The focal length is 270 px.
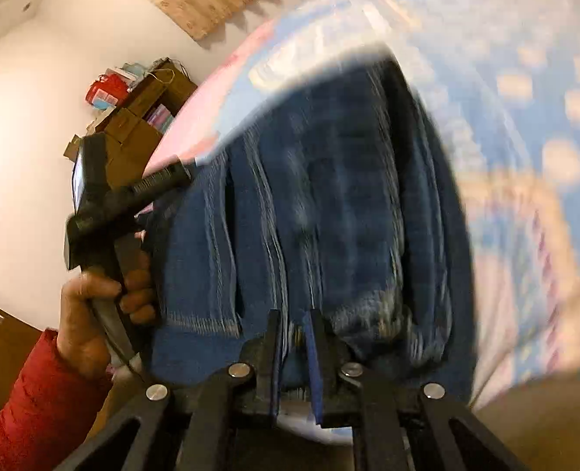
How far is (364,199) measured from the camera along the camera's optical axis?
126 mm

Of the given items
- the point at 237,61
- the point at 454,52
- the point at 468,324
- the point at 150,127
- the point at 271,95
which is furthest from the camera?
the point at 150,127

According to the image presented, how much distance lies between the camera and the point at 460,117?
0.415 ft

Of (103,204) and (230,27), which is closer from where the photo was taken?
(103,204)

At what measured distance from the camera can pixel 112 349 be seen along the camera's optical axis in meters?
0.182

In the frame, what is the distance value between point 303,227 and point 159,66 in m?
2.514

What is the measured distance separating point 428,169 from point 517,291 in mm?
75

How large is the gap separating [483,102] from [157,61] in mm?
2693

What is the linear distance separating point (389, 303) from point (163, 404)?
9.1cm

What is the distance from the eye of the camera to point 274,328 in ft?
0.326

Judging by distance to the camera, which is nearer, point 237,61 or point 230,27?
point 237,61

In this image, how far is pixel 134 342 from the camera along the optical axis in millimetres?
189

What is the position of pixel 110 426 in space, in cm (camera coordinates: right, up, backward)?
(-4.8, -4.9, -4.4)

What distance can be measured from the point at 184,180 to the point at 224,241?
9.4cm

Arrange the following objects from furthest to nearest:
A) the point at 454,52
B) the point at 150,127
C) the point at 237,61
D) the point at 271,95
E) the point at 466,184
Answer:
the point at 150,127
the point at 237,61
the point at 271,95
the point at 454,52
the point at 466,184

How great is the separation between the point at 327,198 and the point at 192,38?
253.5 cm

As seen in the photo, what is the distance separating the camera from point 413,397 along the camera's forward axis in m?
0.063

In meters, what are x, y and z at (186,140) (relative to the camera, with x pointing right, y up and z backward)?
(-0.189, 0.176, -0.445)

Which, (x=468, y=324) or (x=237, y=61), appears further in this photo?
(x=237, y=61)

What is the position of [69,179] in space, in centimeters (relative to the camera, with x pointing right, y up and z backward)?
(-172.5, 46.1, -153.1)

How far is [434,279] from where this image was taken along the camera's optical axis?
10.3 centimetres

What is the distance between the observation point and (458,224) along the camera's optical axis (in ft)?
0.356

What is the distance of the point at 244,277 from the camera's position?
15.2 cm
